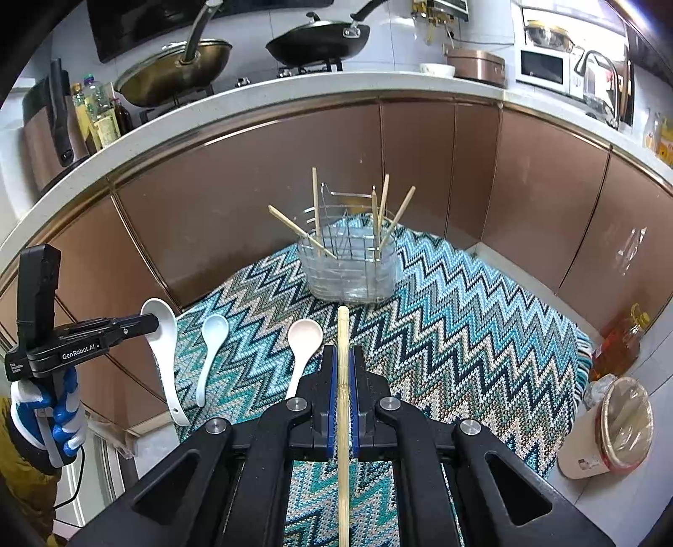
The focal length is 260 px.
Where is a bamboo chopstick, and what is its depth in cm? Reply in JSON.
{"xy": [274, 211], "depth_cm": 31.8}
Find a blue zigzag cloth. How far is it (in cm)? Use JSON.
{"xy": [461, 342], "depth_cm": 34.1}
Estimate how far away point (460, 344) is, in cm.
33.9
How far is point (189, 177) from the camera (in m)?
0.368
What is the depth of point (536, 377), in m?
0.276
